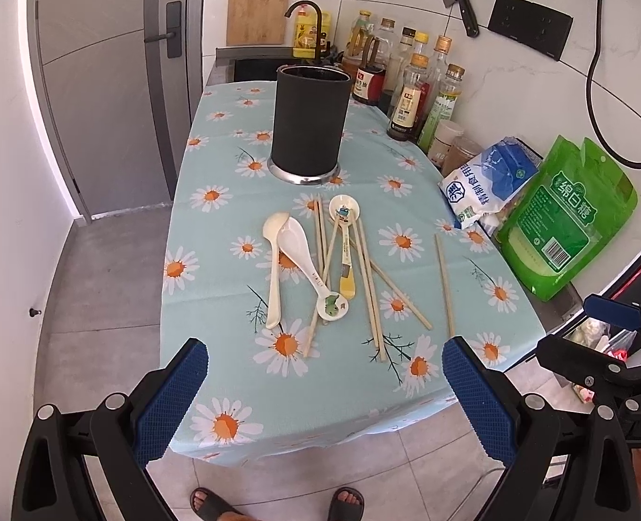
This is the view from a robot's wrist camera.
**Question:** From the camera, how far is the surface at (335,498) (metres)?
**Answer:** 0.78 m

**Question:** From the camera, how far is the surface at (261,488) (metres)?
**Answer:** 0.79 m

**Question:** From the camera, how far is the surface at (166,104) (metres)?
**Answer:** 1.12 m

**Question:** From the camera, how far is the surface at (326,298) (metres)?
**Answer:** 0.29 m

